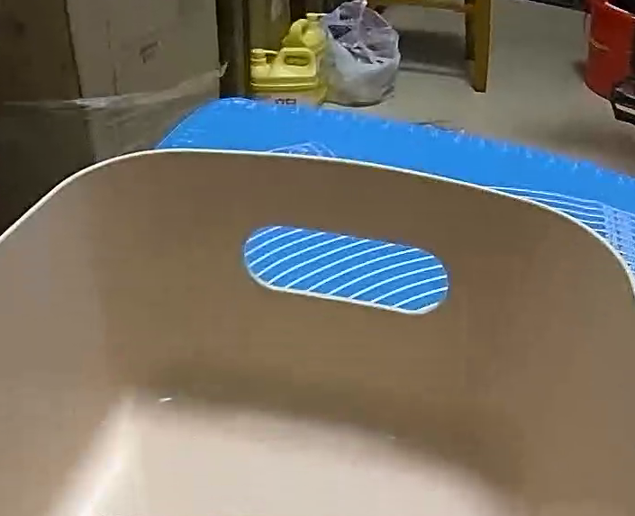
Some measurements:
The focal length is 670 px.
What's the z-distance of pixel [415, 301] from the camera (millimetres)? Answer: about 379mm
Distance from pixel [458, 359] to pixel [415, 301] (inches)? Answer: about 4.3in
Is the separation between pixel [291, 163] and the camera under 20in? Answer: yep
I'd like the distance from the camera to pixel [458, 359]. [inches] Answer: about 10.7in
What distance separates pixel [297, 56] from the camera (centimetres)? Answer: about 147.2cm
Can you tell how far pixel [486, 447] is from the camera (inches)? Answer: about 10.9in
